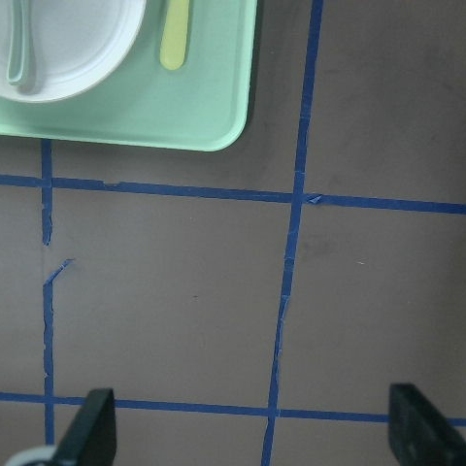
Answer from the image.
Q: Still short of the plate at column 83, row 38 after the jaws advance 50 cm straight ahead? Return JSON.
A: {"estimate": false}
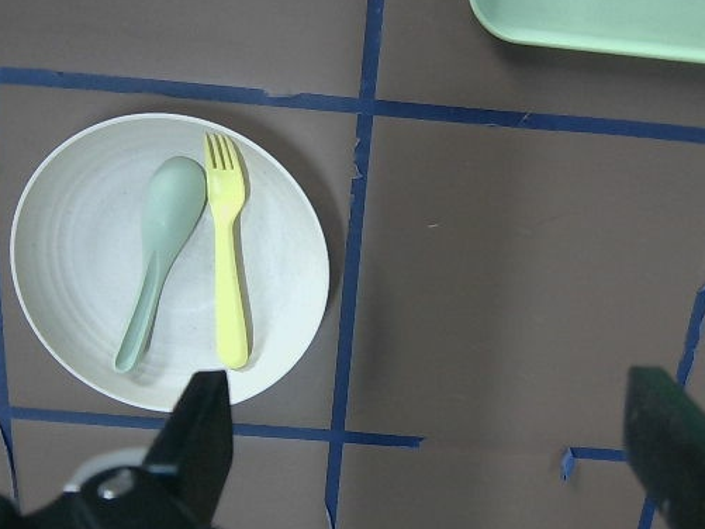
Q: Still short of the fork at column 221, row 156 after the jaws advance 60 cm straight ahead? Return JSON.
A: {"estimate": false}
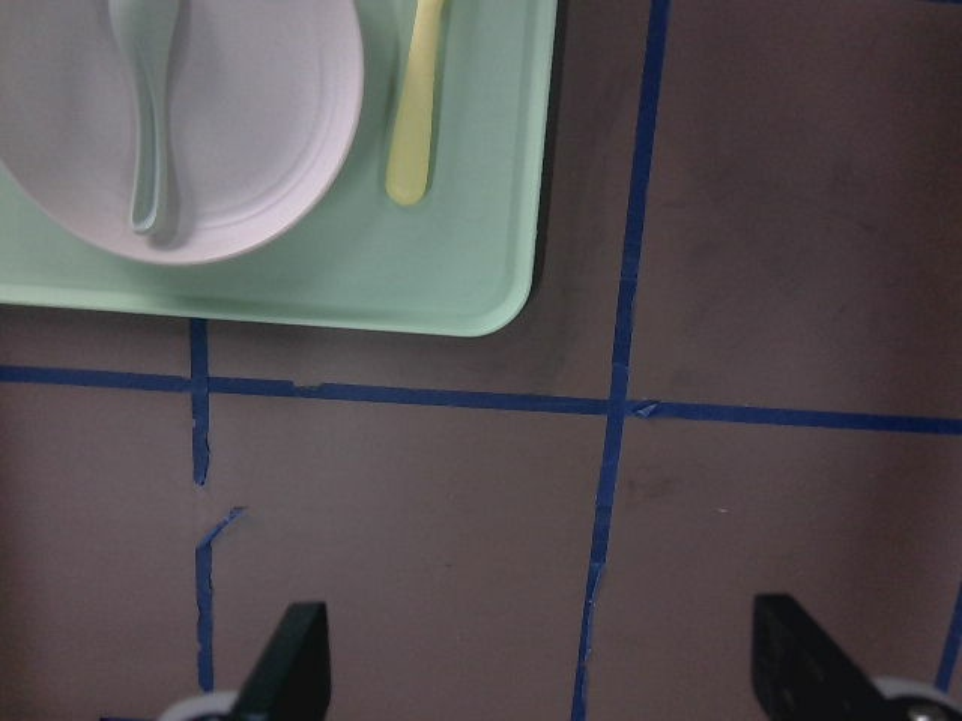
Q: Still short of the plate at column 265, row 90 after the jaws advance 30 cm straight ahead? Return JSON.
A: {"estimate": false}
